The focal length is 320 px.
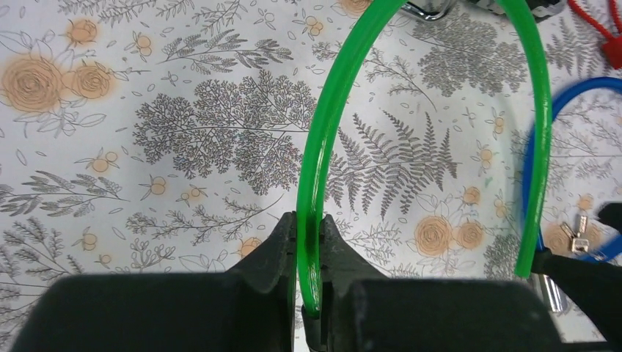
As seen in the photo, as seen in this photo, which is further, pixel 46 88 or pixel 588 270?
pixel 46 88

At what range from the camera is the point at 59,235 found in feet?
0.814

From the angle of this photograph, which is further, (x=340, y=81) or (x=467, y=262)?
(x=467, y=262)

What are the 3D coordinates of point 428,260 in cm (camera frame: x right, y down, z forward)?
(11.3, 7.9, 30.7)

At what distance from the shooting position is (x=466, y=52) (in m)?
0.309

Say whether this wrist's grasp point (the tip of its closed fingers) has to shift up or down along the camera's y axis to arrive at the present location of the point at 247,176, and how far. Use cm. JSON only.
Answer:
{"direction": "up", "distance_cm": 2.1}

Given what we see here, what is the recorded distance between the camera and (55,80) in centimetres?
24.5

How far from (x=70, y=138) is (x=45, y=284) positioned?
11.7cm

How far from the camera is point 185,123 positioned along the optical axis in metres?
0.264

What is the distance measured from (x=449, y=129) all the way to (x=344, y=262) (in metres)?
0.264

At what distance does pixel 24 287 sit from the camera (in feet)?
0.803

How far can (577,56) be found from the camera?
332 millimetres

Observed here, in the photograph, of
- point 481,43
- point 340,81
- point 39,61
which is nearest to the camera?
point 340,81

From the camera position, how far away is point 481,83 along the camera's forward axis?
0.313 metres

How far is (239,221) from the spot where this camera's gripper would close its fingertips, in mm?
139

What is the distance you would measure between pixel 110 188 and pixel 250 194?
112mm

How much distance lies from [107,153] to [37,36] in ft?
0.336

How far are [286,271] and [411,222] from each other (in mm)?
246

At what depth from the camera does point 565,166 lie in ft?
1.092

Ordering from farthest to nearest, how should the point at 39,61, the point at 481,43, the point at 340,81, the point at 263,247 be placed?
1. the point at 481,43
2. the point at 39,61
3. the point at 340,81
4. the point at 263,247

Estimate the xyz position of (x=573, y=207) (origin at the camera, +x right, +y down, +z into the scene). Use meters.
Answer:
(0.281, 0.030, 0.336)

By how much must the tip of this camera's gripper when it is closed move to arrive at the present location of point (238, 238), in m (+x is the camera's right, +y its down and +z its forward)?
(-0.062, 0.033, 0.124)

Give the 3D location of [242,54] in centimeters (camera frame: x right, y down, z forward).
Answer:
(-6.0, -10.7, 27.1)

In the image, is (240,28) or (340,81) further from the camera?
(240,28)

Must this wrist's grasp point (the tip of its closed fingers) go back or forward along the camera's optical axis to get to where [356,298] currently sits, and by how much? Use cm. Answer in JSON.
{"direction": "back", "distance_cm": 11.7}

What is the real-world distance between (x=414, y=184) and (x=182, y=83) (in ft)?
0.746

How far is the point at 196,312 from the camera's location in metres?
0.032
